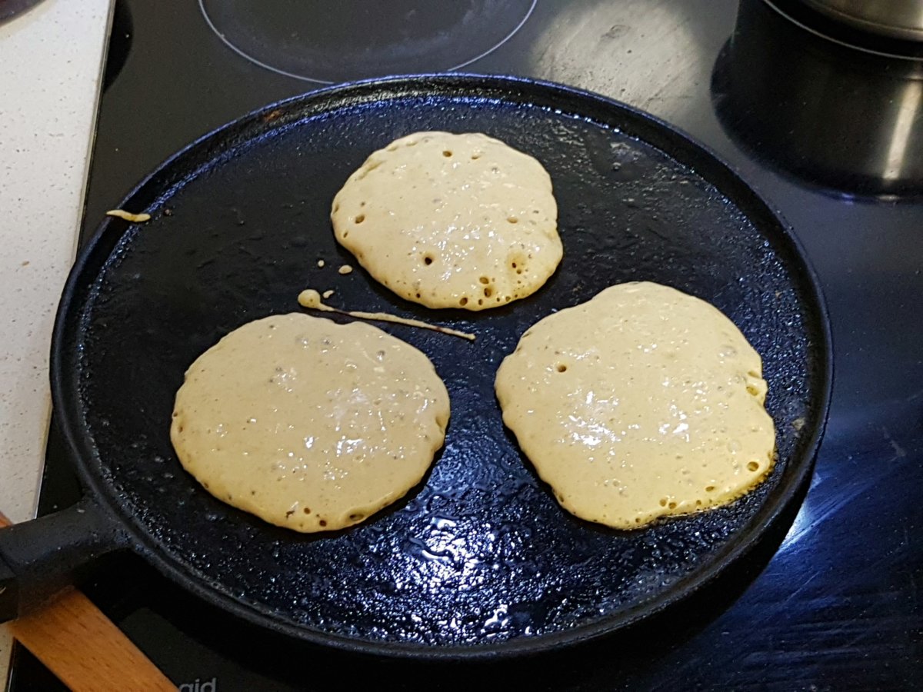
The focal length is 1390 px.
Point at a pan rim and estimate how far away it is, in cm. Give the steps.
Position in the image: (415, 649)
Endpoints: (50, 377), (831, 388)
Span in the image = sqrt((831 - 50)**2 + (388 - 377)**2) = 781 px
Physical span ~ 27.2 cm
Depth = focal length * physical span / span in the image = 1390 * 27.2 / 781 = 48.4 cm
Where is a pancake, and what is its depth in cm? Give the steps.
Position in the image: (640, 407)
Endpoints: (498, 374), (772, 437)
Span in the image = sqrt((772 - 498)**2 + (437 - 374)**2) = 281 px
Physical span ~ 10.3 cm
Depth = focal length * physical span / span in the image = 1390 * 10.3 / 281 = 51.0 cm
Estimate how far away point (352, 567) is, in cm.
47.7
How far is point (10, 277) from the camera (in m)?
0.585
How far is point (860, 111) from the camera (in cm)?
63.6
